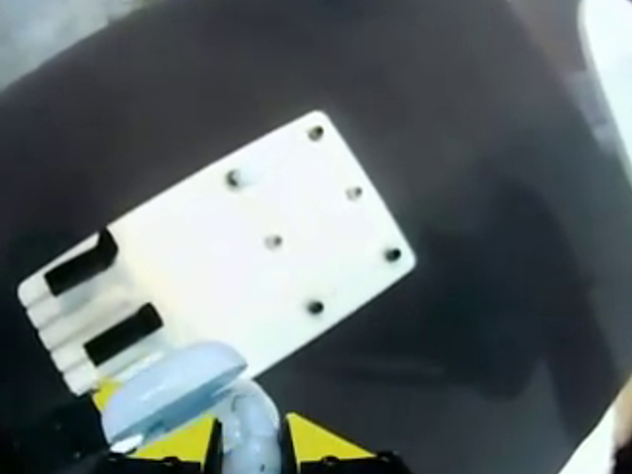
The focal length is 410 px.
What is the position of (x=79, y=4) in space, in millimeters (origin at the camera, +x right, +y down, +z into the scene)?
(-748, -805, 1034)

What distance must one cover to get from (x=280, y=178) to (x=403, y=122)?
137 millimetres

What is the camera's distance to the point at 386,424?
1.058 feet

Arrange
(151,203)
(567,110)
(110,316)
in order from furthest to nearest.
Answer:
(567,110), (151,203), (110,316)

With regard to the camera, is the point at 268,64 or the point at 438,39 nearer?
the point at 268,64

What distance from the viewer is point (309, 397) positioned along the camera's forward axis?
30.9 cm

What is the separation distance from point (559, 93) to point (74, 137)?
22.10 inches

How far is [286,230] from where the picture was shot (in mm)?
322

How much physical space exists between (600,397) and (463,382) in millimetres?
239

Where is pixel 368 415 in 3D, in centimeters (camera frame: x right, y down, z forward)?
(4.8, 14.9, 32.0)

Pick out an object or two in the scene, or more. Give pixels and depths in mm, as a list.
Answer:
- earbud [249,442]: 103 mm
- case lid [168,384]: 102 mm

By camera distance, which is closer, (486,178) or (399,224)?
(399,224)

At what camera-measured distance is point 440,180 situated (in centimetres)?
37.4

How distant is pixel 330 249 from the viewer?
32.8 cm

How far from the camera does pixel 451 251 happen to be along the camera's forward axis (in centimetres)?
36.4

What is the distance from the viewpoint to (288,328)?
310mm

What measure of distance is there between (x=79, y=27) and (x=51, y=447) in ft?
4.426

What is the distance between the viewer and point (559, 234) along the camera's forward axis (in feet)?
1.335
